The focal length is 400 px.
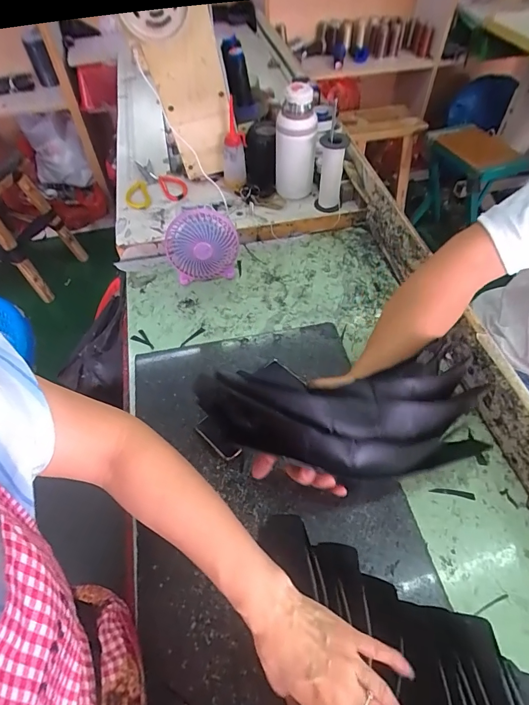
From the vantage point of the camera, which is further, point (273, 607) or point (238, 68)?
point (238, 68)

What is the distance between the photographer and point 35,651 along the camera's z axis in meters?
0.21

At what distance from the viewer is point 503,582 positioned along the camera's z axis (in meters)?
0.47

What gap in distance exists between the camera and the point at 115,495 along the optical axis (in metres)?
0.36

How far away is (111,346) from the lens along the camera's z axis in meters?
0.79

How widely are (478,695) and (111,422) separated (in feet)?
1.27

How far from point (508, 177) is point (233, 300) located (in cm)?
142.6

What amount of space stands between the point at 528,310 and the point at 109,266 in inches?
67.65

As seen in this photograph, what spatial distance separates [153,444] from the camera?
1.219 feet

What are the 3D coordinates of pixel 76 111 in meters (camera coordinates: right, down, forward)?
(-0.759, -0.973, 1.596)

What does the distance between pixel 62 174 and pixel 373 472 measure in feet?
6.46

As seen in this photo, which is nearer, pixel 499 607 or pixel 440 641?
pixel 440 641

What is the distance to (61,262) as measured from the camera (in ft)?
6.20

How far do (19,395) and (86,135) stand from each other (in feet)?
6.28

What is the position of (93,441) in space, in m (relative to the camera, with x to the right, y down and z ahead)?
(-0.146, 0.077, 0.338)

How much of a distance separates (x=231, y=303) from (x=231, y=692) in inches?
22.06

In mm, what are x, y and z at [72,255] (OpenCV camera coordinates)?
(-915, -463, 1889)

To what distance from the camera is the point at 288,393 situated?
1.266ft

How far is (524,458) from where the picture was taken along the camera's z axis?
526 millimetres

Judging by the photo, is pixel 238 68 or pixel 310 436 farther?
pixel 238 68

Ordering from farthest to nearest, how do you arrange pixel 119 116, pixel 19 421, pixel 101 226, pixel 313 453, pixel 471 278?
pixel 101 226, pixel 119 116, pixel 471 278, pixel 313 453, pixel 19 421

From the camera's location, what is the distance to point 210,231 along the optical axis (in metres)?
0.73

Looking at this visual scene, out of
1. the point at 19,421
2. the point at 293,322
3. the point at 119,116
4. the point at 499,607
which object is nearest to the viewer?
the point at 19,421
